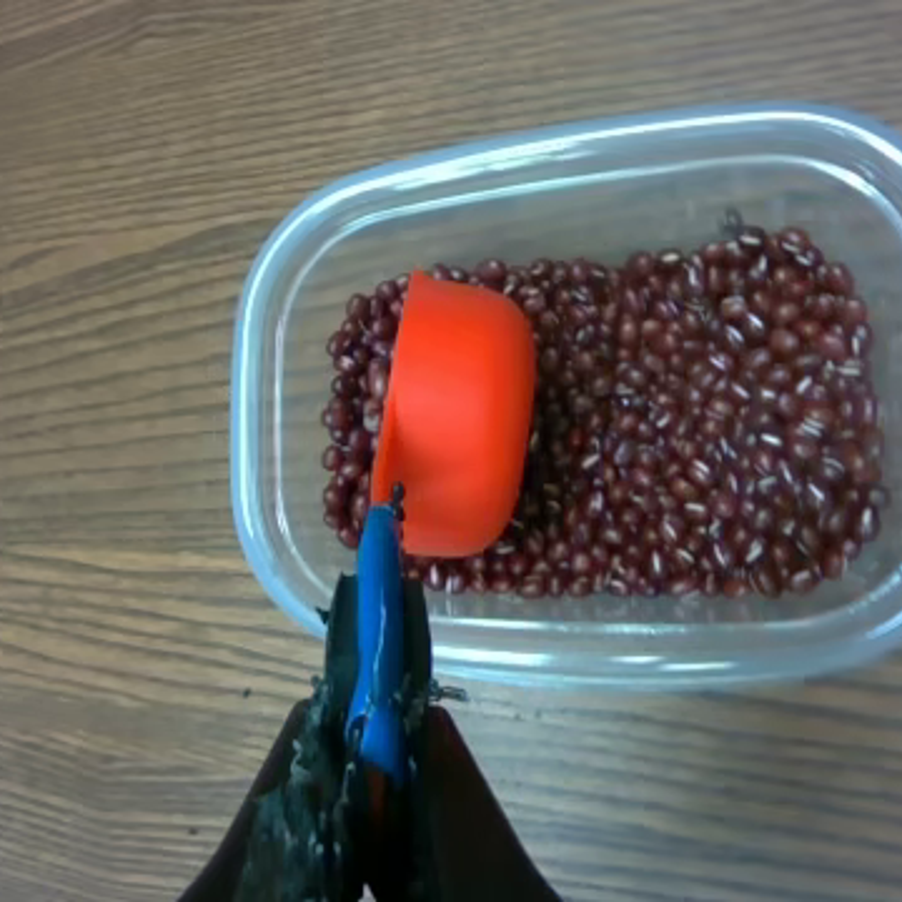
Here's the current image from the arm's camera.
- the scoop at pixel (x=457, y=417) depth value: 16.4cm
- the bowl at pixel (x=600, y=189) camera range: 18.8cm
- line length the bowl at pixel (x=600, y=189) to the scoop at pixel (x=457, y=417): 6.8cm
